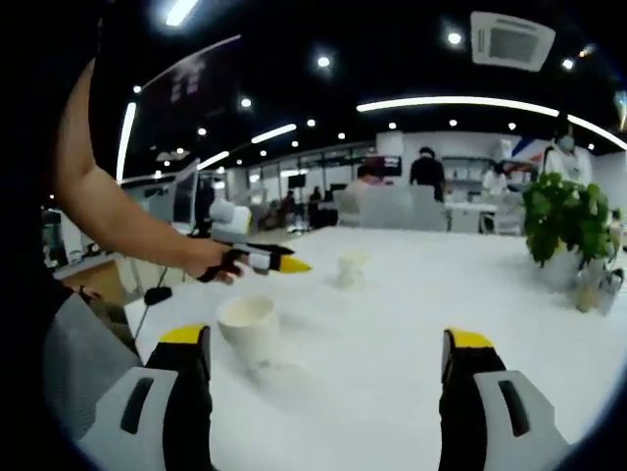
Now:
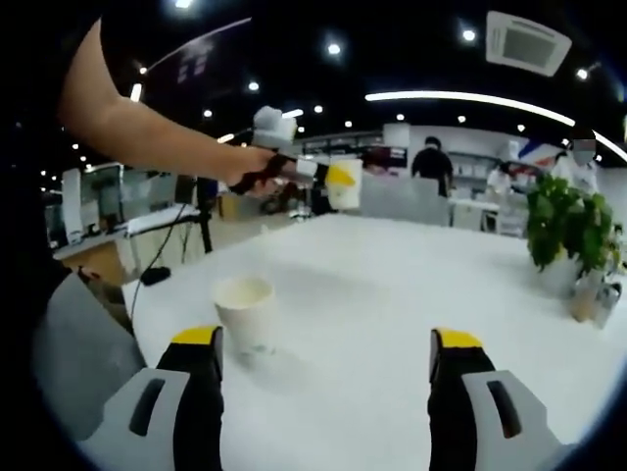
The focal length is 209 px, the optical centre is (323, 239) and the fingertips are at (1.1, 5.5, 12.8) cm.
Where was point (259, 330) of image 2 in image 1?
[263, 346]
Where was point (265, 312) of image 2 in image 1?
[268, 328]
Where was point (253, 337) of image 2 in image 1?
[258, 353]
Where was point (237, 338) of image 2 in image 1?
[242, 355]
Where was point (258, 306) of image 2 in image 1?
[261, 323]
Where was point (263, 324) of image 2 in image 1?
[267, 340]
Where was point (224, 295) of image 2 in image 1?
[227, 314]
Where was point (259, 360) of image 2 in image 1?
[264, 375]
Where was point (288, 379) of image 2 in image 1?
[294, 391]
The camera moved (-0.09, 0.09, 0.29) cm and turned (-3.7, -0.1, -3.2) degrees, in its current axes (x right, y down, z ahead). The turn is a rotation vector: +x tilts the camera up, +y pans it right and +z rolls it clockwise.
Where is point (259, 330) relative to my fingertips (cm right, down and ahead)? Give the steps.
In image 1: (263, 346)
Lens distortion: too large to triangulate
Depth by eye ≈ 20.2 cm
Right of the camera ≈ -7.0 cm
Down from the camera ≈ 9.8 cm
From the fingertips = (right, down, depth) − fingertips = (-7.0, 9.8, 20.2) − (1.1, 5.5, 12.8) = (-8.1, 4.3, 7.4) cm
Would the fingertips close on that exact spot? no
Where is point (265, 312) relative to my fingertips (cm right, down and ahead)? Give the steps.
In image 1: (268, 328)
Lens distortion: small
Corrected for the turn = (268, 328) rotated by (3.7, 0.1, 3.2) degrees = (265, 309)
Parallax in y = 309 − 312 = -3 px, too small to triangulate
Depth by eye ≈ 20.4 cm
Right of the camera ≈ -6.2 cm
Down from the camera ≈ 7.7 cm
From the fingertips = (right, down, depth) − fingertips = (-6.2, 7.7, 20.4) − (1.1, 5.5, 12.8) = (-7.3, 2.2, 7.6) cm
Would the fingertips close on that exact spot? no
